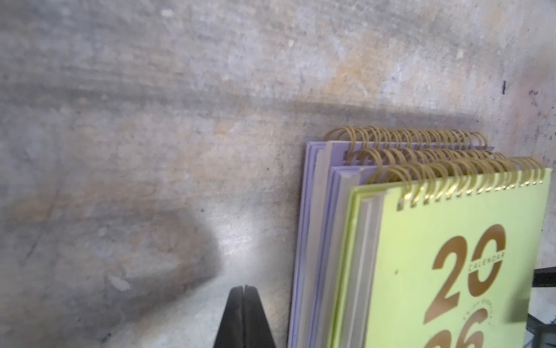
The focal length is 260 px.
camera to the point at (428, 98) longer than camera to the point at (178, 15)? Reply YES or NO.

YES

camera to the point at (470, 318) longer than camera to the point at (280, 161)? Reply YES or NO.

YES

camera to the point at (194, 248) longer than camera to the point at (27, 234)? Reply YES or NO.

YES

Can you tell how far the point at (336, 236) is from the camera? Use metres.

about 0.104 m

how far is it the point at (280, 161) to the point at (428, 98)
Use metres.

about 0.110 m

